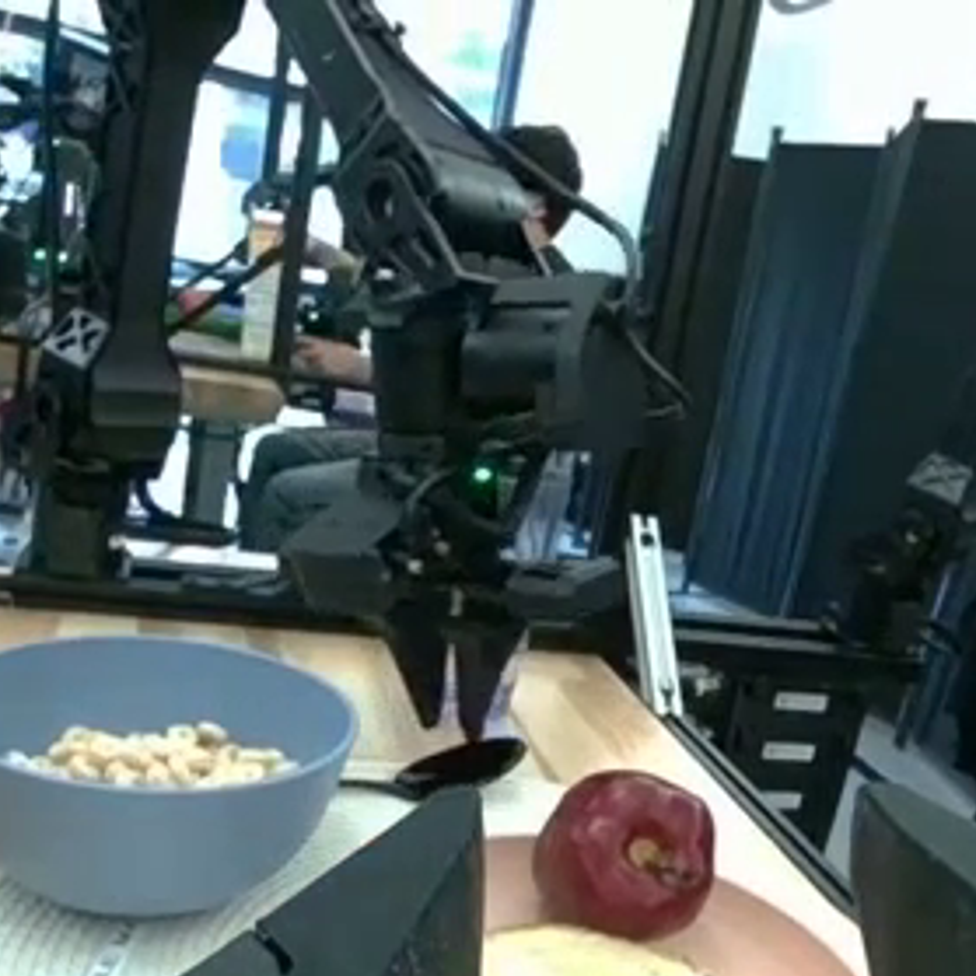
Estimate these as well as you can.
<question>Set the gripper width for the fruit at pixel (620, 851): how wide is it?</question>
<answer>0.064 m</answer>
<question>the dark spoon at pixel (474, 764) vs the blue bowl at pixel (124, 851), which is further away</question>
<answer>the dark spoon</answer>
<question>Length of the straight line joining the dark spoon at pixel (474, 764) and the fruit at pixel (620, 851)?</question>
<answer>0.194 m</answer>
